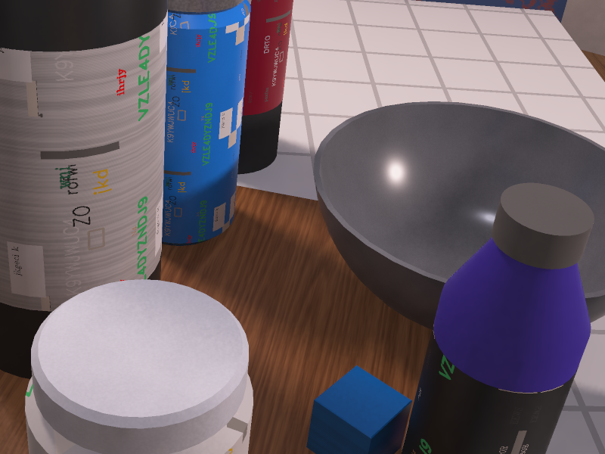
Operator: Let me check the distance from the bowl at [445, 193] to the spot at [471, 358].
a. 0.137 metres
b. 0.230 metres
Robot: b
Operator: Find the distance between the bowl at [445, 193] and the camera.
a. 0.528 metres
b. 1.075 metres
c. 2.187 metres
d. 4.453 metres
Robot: a
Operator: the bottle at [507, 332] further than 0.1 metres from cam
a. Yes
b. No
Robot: a
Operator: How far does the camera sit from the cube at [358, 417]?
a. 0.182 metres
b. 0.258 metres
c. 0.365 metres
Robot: c
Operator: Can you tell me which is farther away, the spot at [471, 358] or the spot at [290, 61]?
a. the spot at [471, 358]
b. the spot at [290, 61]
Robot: b
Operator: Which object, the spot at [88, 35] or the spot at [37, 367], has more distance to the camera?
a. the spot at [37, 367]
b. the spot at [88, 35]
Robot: b
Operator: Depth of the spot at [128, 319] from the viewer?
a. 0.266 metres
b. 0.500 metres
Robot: a
